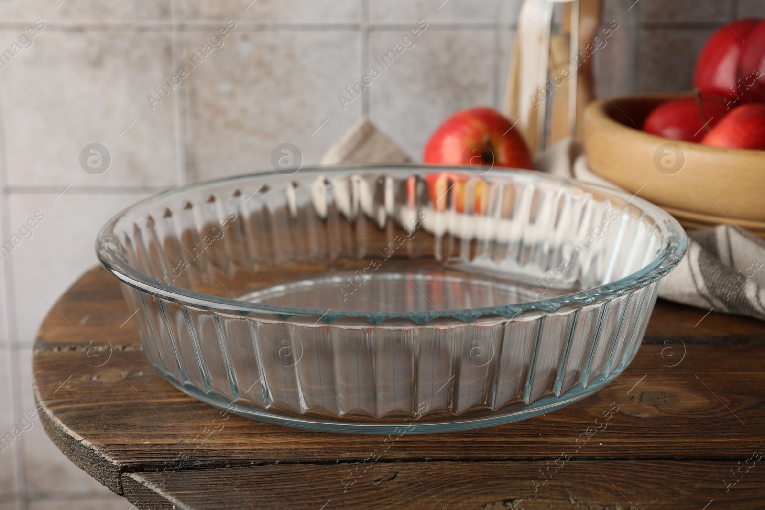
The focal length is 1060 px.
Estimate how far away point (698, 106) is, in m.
0.63
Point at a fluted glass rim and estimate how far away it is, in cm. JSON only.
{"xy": [426, 316], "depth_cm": 43.8}
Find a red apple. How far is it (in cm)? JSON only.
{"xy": [478, 141], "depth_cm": 69.3}
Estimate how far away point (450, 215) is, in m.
0.65
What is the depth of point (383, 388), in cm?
45.3
